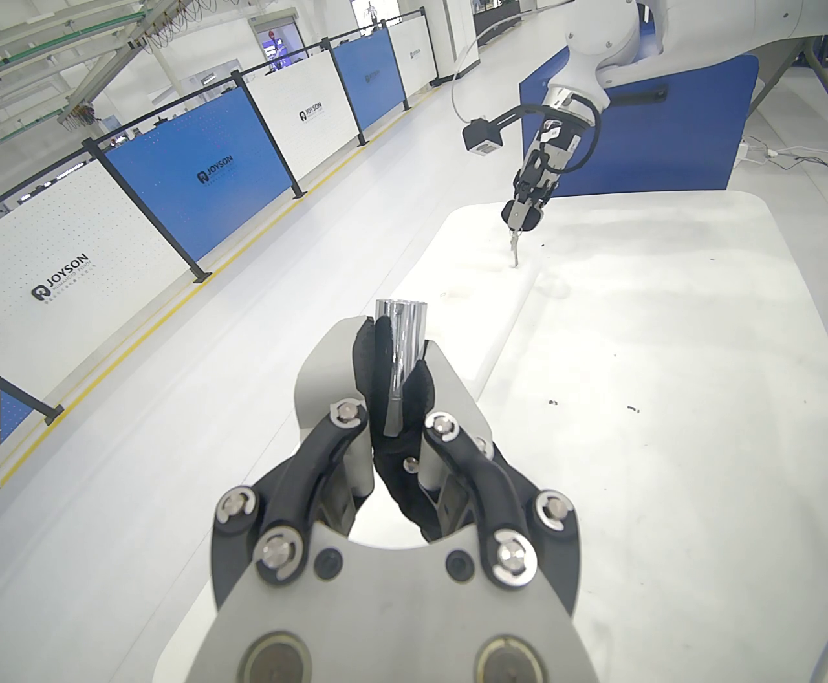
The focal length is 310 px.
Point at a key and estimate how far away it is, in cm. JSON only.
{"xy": [514, 249], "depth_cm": 50.1}
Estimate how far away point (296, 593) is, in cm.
5.4
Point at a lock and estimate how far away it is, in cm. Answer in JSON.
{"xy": [402, 315], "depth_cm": 11.9}
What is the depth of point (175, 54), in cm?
359.3
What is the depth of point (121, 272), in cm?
222.8
